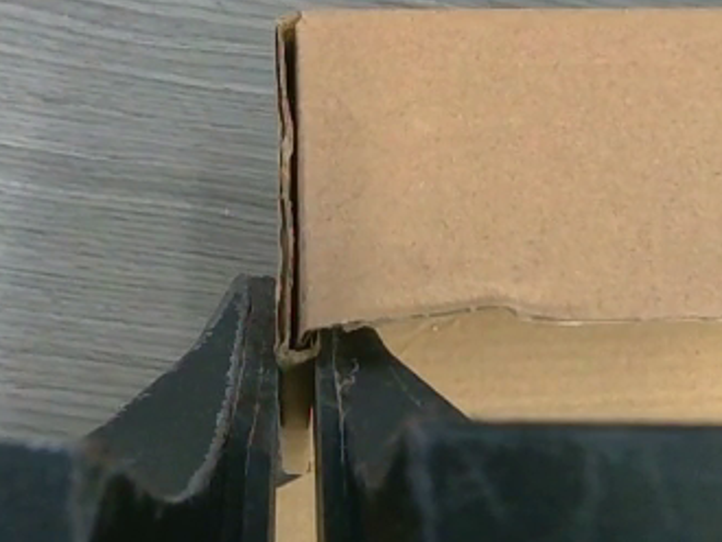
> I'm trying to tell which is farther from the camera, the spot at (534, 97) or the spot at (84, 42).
the spot at (84, 42)
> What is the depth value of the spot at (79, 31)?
0.226 m
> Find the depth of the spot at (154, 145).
0.224 m
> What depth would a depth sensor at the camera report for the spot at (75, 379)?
0.208 m
